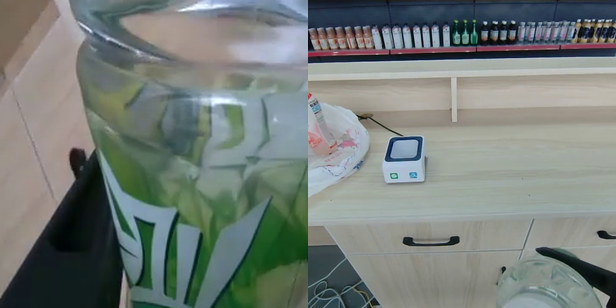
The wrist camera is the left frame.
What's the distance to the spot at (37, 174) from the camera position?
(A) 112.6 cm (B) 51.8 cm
(B)
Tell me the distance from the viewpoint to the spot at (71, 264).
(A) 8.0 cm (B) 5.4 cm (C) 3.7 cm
(A)
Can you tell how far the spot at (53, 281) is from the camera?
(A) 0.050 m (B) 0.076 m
(B)
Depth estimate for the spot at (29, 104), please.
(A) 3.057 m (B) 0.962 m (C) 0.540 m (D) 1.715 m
(C)
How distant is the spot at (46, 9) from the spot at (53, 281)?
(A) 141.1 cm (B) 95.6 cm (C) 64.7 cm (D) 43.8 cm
(A)
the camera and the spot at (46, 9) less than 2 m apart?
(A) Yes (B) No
(A)
